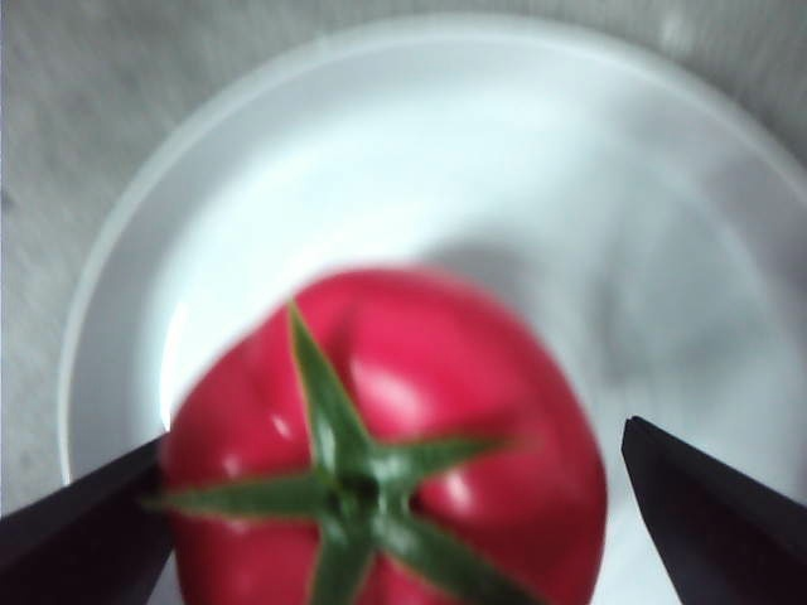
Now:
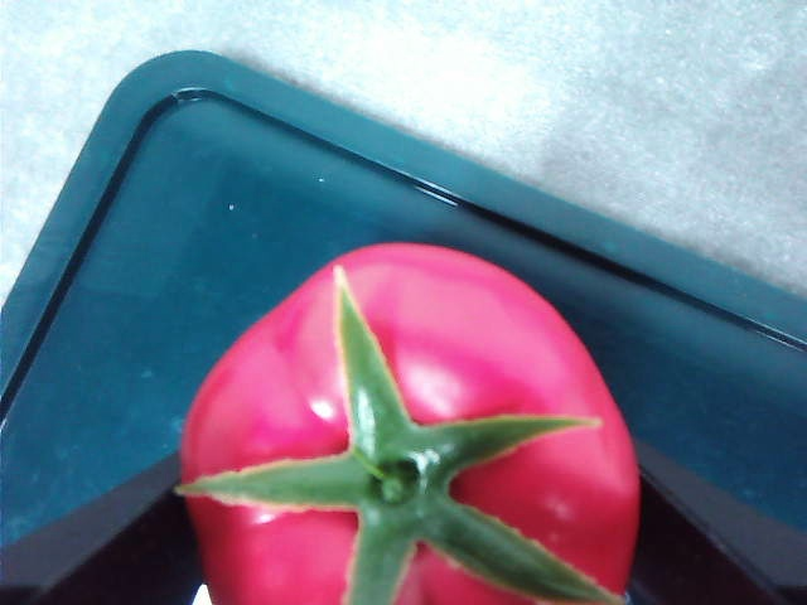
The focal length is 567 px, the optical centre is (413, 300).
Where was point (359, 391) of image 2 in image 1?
moved
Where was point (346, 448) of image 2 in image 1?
moved
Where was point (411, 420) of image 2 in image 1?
moved
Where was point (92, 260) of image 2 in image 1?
out of view
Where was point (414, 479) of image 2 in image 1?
moved
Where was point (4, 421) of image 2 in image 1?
out of view
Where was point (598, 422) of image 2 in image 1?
moved
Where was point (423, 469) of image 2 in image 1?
moved
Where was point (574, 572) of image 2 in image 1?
moved
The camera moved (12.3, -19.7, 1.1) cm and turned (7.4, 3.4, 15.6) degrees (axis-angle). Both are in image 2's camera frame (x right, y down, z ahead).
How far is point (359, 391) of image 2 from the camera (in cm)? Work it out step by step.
Match in image 1: it moved, so can't triangulate
Depth by eye ≈ 7.2 cm
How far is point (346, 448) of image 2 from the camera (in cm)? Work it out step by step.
Match in image 1: it moved, so can't triangulate
Depth by eye ≈ 7.3 cm
